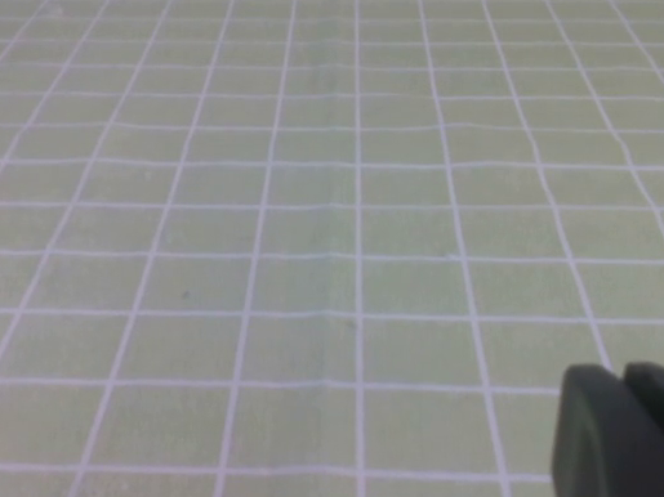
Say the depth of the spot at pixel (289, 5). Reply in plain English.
In camera coordinates, the spot at pixel (289, 5) has a depth of 60.4 cm.
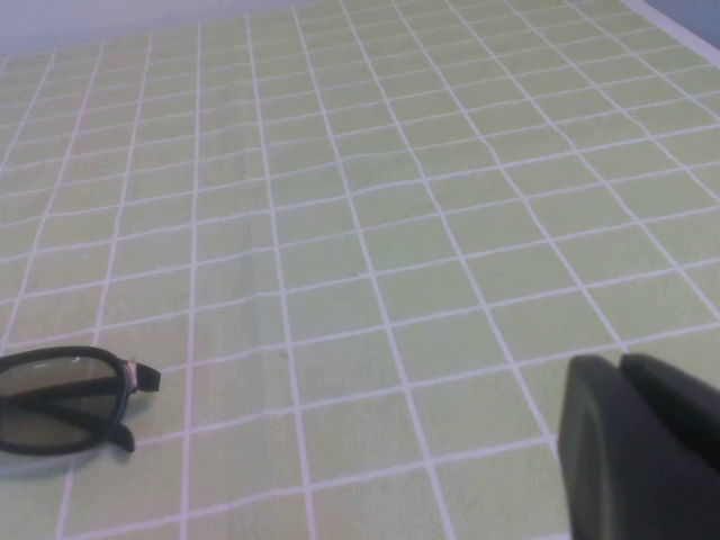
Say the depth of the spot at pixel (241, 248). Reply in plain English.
In camera coordinates, the spot at pixel (241, 248) has a depth of 39.5 cm.
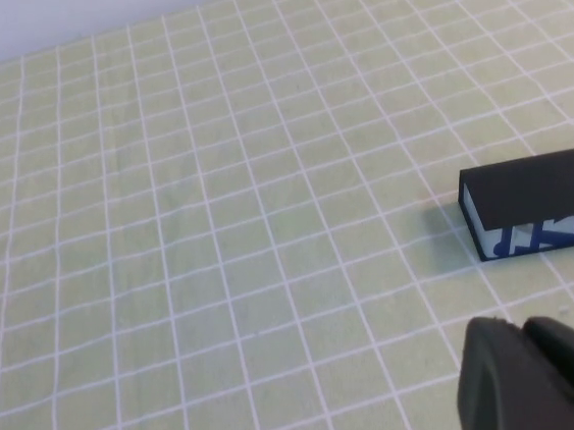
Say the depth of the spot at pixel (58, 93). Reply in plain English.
In camera coordinates, the spot at pixel (58, 93) has a depth of 76.7 cm.
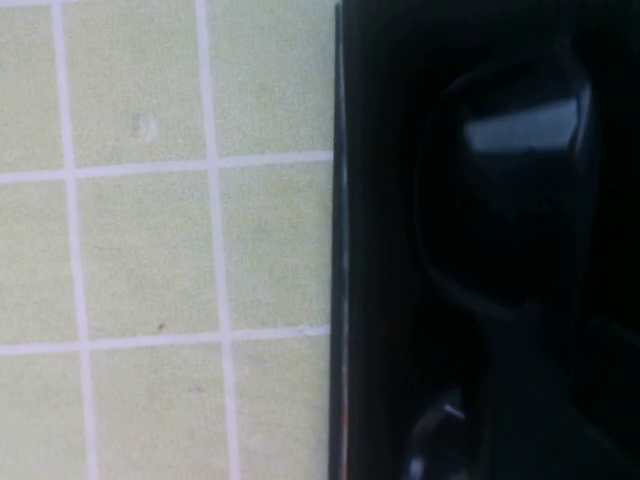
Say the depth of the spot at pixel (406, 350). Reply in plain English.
In camera coordinates, the spot at pixel (406, 350) has a depth of 14.2 cm.
